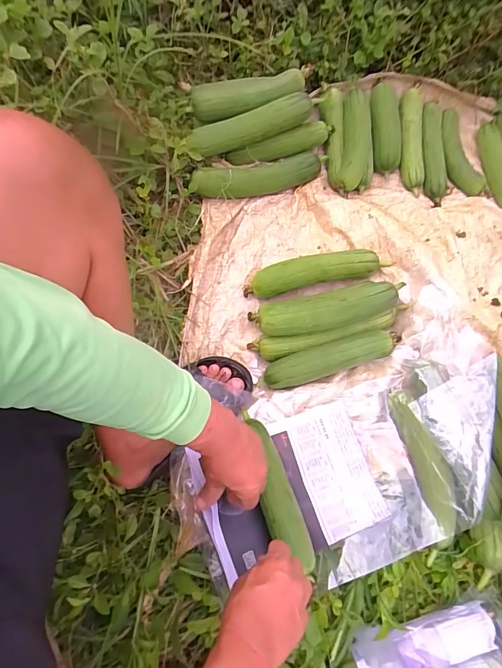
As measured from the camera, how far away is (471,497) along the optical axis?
20.80 inches

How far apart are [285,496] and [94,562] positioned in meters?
0.278

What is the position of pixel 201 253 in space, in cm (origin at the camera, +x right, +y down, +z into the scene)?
(-9.0, -14.7, 70.4)

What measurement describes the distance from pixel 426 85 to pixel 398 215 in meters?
0.301

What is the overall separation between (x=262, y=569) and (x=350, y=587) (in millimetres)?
193

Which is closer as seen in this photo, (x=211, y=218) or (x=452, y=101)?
(x=211, y=218)

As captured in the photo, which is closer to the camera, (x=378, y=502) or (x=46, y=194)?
(x=46, y=194)

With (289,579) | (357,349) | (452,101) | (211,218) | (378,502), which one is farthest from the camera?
(452,101)

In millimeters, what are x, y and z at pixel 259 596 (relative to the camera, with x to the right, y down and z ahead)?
(9, 264, 388)

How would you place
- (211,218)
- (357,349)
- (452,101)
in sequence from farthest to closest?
1. (452,101)
2. (211,218)
3. (357,349)

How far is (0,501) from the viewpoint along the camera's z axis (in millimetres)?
326

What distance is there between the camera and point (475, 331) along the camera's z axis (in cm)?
65.7

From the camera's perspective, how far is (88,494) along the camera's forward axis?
0.458 metres

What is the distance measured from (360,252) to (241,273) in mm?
223

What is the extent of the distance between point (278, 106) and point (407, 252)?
377mm

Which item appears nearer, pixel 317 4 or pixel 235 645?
pixel 235 645

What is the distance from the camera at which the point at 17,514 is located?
1.092ft

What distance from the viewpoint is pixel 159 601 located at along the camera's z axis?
51.0cm

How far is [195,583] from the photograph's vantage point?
520mm

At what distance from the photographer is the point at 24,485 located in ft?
1.107

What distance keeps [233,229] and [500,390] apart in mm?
544

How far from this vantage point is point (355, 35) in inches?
31.09

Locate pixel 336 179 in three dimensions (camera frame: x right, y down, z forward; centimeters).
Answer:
(17.3, -31.1, 77.4)
